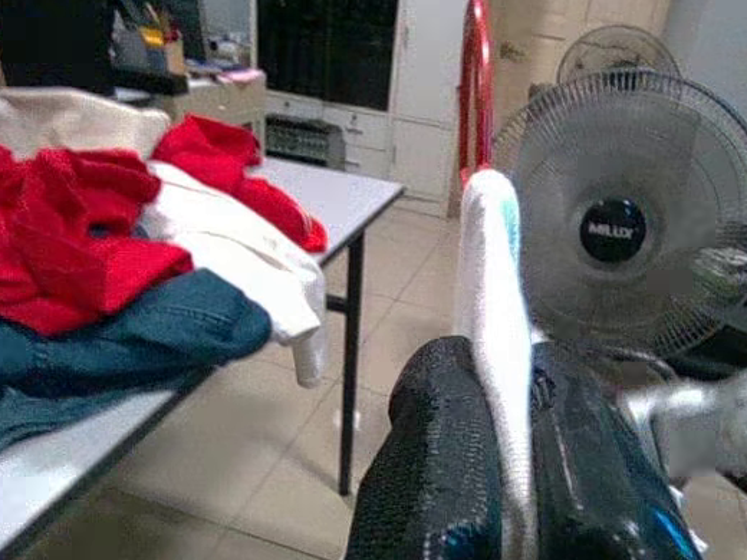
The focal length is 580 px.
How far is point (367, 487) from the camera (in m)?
0.068
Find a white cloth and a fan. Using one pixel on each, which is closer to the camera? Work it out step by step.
White cloth: pixel (227, 237), depth ≈ 58.1 cm
Fan: pixel (638, 173), depth ≈ 90.7 cm
Comparison: 58.1 < 90.7
Closer to the camera: white cloth
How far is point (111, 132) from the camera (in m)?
0.618
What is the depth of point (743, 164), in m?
0.902
